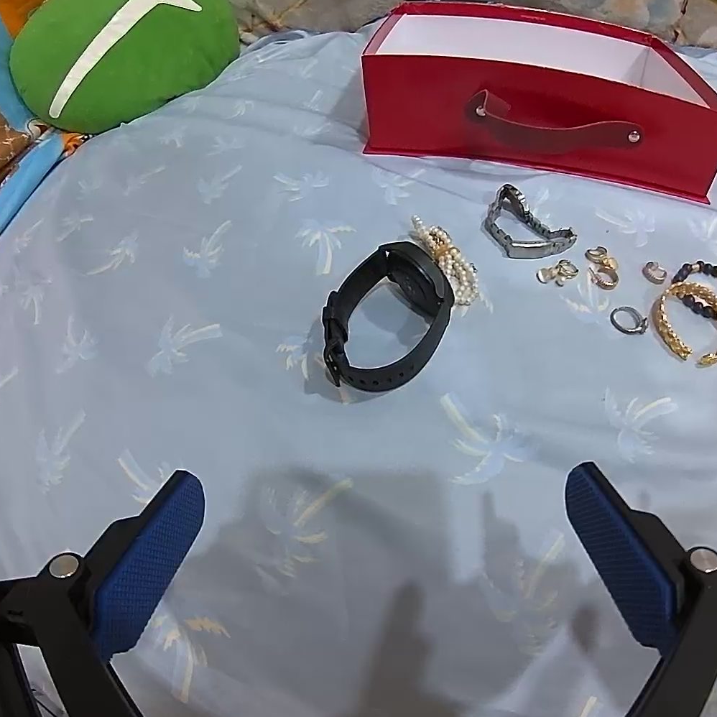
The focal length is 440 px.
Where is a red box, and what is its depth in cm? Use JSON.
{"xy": [518, 85], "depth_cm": 28.7}
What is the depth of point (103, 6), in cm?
40.2
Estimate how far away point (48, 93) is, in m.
0.404
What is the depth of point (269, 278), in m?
0.280
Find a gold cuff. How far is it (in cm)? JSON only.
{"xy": [674, 290], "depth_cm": 24.8}
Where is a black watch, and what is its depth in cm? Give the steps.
Position in the image: (406, 264)
Opposite edges: (330, 375), (439, 269)
Apparent span = √((439 − 330)² + (375 − 269)²) = 152 px
Physical span ≈ 7.6 cm
Distance = focal length × physical span / apparent span = 440 × 7.6 / 152 = 22.0 cm
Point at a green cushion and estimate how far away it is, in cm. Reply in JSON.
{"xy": [174, 50], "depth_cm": 49.4}
